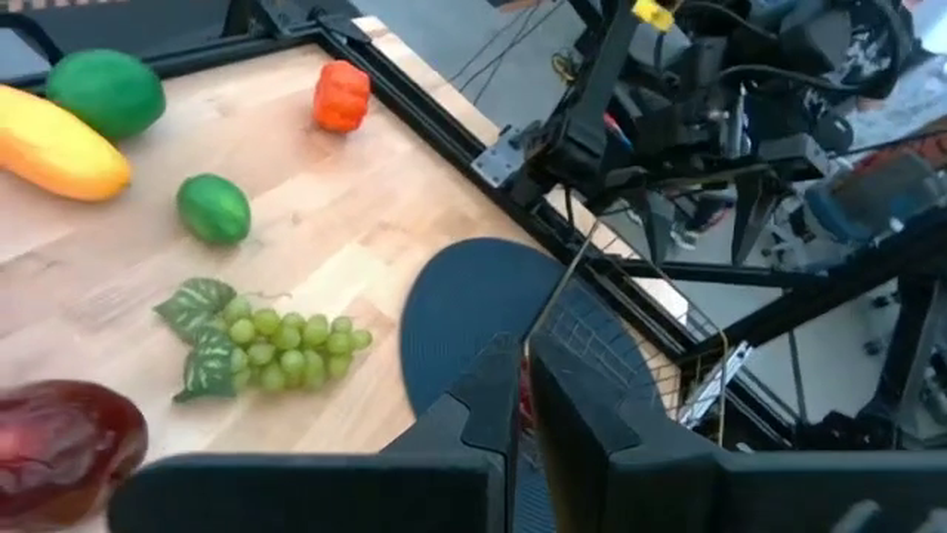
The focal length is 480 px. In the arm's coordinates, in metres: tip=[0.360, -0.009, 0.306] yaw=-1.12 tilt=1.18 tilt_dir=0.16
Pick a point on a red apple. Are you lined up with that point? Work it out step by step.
Red apple: at (74, 430)
Going straight down, the gripper lands: below the picture
Offset right in the picture ≈ -0.099 m
Offset up in the picture ≈ 0.045 m
Picture right, in the arm's axes = (cos(yaw), sin(yaw)) = (cos(-1.12), sin(-1.12)) = (0.436, -0.900)
Picture up, in the arm's axes = (-sin(yaw), cos(yaw)) = (0.900, 0.436)
Move = offset right × picture right + offset up × picture up = -0.099 × (0.436, -0.900) + 0.045 × (0.900, 0.436) = (-0.003, 0.109) m
New position = tip + move = (0.360, -0.009) + (-0.003, 0.109) = (0.357, 0.100) m
Length of the move = √((-0.003)² + 0.109²) = 0.109 m
Lined up (within 0.02 m)? 0.109 ≥ 0.02, so no
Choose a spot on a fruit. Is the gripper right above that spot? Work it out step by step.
Fruit: at (104, 86)
Going straight down, the gripper lands: below the picture
Offset right in the picture ≈ -0.207 m
Offset up in the picture ≈ 0.307 m
Picture right, in the arm's axes = (cos(yaw), sin(yaw)) = (cos(-1.12), sin(-1.12)) = (0.436, -0.900)
Picture up, in the arm's axes = (-sin(yaw), cos(yaw)) = (0.900, 0.436)
Move = offset right × picture right + offset up × picture up = -0.207 × (0.436, -0.900) + 0.307 × (0.900, 0.436) = (0.186, 0.320) m
New position = tip + move = (0.360, -0.009) + (0.186, 0.320) = (0.546, 0.311) m
Length of the move = √(0.186² + 0.320²) = 0.370 m
Lined up (within 0.02 m)? 0.370 ≥ 0.02, so no
